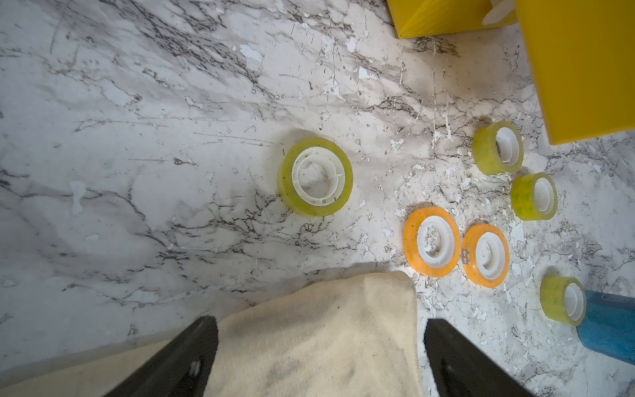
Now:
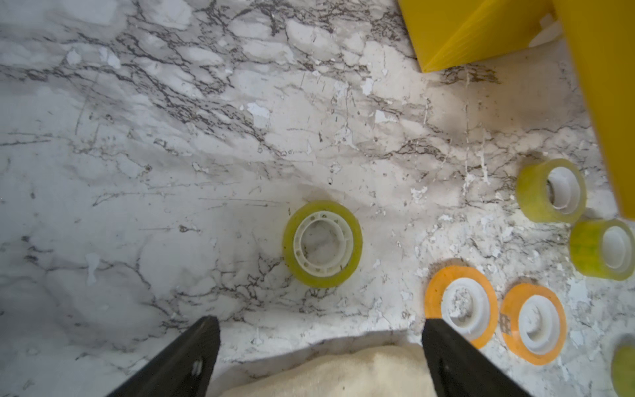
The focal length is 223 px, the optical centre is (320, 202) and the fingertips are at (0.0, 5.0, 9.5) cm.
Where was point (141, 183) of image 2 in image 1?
[130, 112]
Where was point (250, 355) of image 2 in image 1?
[250, 284]
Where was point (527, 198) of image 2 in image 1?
[481, 154]
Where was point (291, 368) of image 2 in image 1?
[289, 295]
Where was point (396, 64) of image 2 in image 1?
[376, 28]
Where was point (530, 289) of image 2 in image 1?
[483, 228]
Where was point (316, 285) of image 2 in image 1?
[313, 215]
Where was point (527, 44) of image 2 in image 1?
[480, 20]
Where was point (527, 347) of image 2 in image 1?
[482, 273]
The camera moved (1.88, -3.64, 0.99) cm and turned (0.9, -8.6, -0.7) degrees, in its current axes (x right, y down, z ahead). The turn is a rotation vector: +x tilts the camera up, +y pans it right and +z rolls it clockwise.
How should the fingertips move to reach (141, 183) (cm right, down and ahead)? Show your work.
Same point in image 1: (130, 112)
Lens distortion: small
Corrected for the turn = (130, 112) rotated by (-0.9, 8.6, 0.7) degrees = (183, 123)
Shift in y = 123 − 183 = -60 px
Pixels from centre = 123 − 202 = -79 px
Depth = (focal length × move down − pixels from centre × move ahead) / shift = (223 × (-3.64) − (-79) × 0.99) / (-60) = (-811.72 − (-78.21)) / (-60) = -733.51 / (-60) = 12.2 cm
Right of the camera = (x − centre x) × depth / focal length = (141 − 320) × 12.2 / 223 = -9.8 cm
Down from the camera = (y − centre y) × depth / focal length = (183 − 202) × 12.2 / 223 = -1.0 cm
From the fingertips = (right, down, depth) − fingertips = (-9.8, -1.0, 12.2) − (0.0, 5.0, 9.5) = (-9.8, -6.0, 2.7) cm
Between the fingers? no
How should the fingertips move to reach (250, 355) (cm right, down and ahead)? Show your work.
Same point in image 1: (250, 284)
Lens distortion: small
Corrected for the turn = (250, 284) rotated by (-0.9, 8.6, 0.7) degrees = (284, 284)
Shift in y = 284 − 355 = -71 px
Pixels from centre = 284 − 202 = 82 px
Depth = (focal length × move down − pixels from centre × move ahead) / shift = (223 × (-3.64) − 82 × 0.99) / (-71) = (-811.72 − 81.18) / (-71) = -892.9 / (-71) = 12.6 cm
Right of the camera ≈ -4.0 cm
Down from the camera ≈ 8.1 cm
From the fingertips = (right, down, depth) − fingertips = (-4.0, 8.1, 12.6) − (0.0, 5.0, 9.5) = (-4.0, 3.1, 3.1) cm
Between the fingers? no
